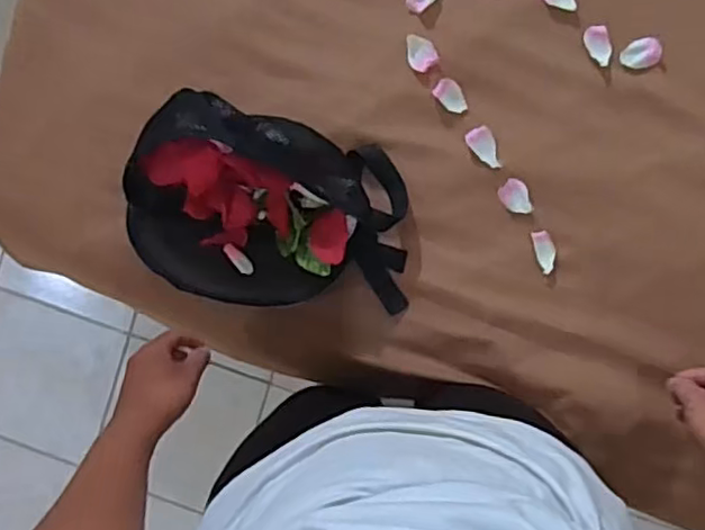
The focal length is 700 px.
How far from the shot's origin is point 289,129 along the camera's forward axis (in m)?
0.72

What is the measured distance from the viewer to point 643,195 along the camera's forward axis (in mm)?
727

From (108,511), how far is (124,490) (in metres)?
0.03

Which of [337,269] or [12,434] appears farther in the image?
[12,434]

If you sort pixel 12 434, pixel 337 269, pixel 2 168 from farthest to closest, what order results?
pixel 12 434 → pixel 2 168 → pixel 337 269

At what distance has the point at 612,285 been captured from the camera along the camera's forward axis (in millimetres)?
742

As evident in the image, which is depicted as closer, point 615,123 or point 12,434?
point 615,123

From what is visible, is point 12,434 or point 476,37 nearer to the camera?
point 476,37

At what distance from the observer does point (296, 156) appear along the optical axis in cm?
70.5

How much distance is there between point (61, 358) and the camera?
1.45 m

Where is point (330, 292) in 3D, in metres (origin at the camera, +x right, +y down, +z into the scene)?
(-0.025, 0.030, 0.768)

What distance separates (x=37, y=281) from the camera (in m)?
1.40

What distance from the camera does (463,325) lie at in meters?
0.77

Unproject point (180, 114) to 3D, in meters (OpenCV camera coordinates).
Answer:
(-0.187, -0.164, 0.757)

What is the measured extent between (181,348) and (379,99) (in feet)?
1.09

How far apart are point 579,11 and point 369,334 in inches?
15.99

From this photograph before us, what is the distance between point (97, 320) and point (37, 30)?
78.4 cm

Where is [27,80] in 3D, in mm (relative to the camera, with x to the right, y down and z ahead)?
(-361, -205, 771)

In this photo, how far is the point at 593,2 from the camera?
0.72 metres

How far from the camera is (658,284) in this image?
2.384 ft

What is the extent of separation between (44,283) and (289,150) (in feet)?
2.96

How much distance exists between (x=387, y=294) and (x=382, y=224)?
3.04 inches

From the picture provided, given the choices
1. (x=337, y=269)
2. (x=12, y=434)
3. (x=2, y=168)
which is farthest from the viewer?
(x=12, y=434)
